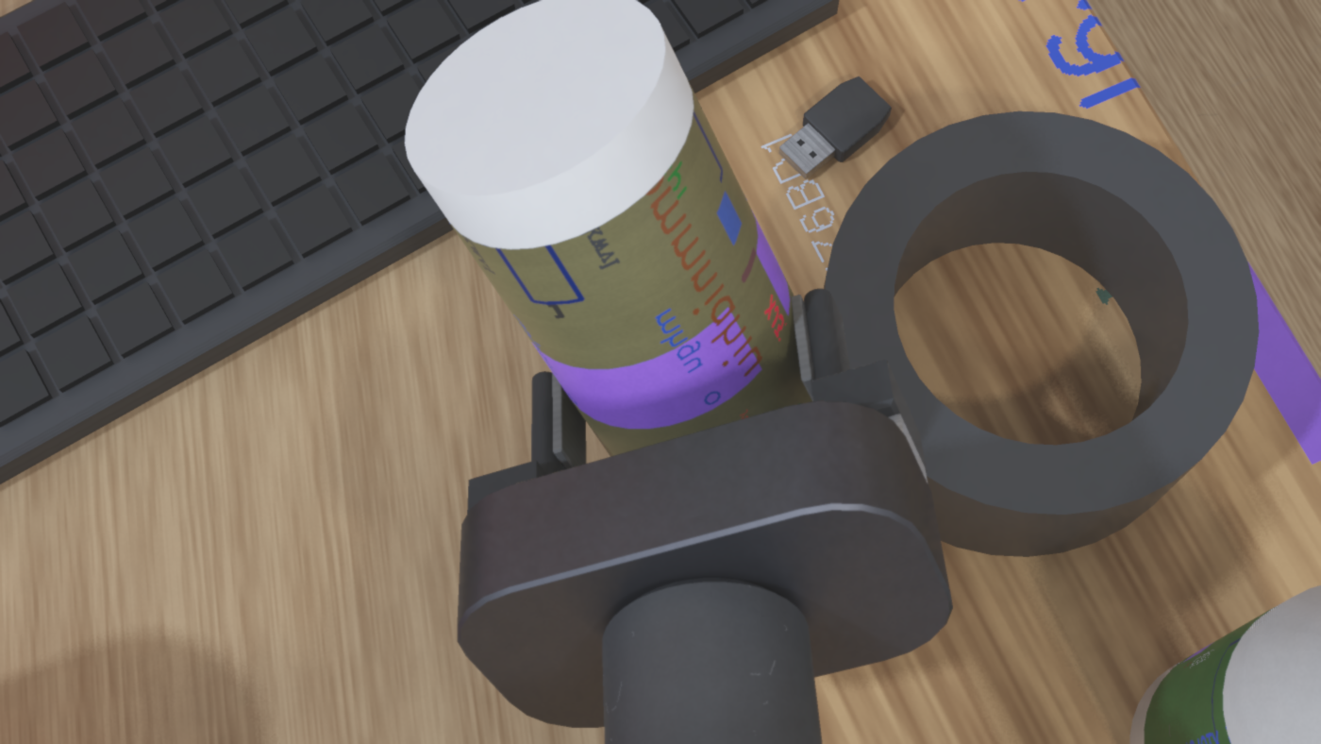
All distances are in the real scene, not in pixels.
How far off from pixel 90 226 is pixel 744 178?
0.625ft

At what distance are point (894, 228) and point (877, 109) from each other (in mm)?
70

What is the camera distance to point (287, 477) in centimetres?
47.2

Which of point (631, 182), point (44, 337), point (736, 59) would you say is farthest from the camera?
point (736, 59)

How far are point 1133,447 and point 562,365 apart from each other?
0.16m

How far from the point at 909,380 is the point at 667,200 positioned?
0.424 ft

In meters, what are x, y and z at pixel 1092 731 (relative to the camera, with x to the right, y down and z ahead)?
(0.115, 0.096, 0.446)

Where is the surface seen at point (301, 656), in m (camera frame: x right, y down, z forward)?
(-0.098, 0.077, 0.455)

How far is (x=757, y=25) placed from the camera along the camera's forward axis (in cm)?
50.0

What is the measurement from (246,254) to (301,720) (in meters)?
0.13

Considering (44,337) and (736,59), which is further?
(736,59)

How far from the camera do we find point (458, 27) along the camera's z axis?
1.646 ft

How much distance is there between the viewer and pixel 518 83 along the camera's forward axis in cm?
32.7

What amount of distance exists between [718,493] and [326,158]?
21.8cm

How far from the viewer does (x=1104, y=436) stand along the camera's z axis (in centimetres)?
42.3

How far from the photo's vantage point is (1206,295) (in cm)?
43.5

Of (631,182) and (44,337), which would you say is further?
(44,337)

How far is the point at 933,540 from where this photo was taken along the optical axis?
32.7 cm

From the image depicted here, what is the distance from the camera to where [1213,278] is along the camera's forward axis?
43.6 centimetres

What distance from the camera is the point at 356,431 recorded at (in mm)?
476

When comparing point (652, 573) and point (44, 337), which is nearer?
point (652, 573)

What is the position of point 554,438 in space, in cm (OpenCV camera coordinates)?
(-2.4, 1.5, 37.1)

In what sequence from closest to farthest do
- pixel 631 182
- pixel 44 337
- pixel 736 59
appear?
pixel 631 182 → pixel 44 337 → pixel 736 59
